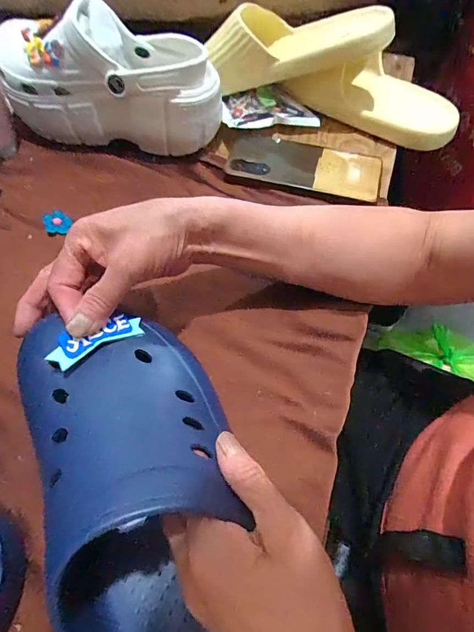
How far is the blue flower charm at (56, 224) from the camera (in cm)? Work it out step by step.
Opposite edges: (43, 222), (73, 222)
Actual span parallel to the image plane ≈ 3.0 cm
Apparent span = 73 - 43 = 30 px
Focal length ≈ 370 px
Distance from the camera = focal length × actual span / apparent span = 370 × 3.0 / 30 = 37.0 cm
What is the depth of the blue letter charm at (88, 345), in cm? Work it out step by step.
Opposite edges: (45, 360), (138, 317)
Actual span parallel to the image plane ≈ 6.9 cm
Apparent span = √((138 - 45)² + (360 - 317)²) = 102 px
Distance from the camera = focal length × actual span / apparent span = 370 × 6.9 / 102 = 25.0 cm
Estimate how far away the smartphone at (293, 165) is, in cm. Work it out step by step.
Opposite edges: (229, 152), (380, 182)
Actual span parallel to the image plane ≈ 16.7 cm
Apparent span = √((380 - 229)² + (182 - 152)²) = 154 px
Distance from the camera = focal length × actual span / apparent span = 370 × 16.7 / 154 = 40.1 cm
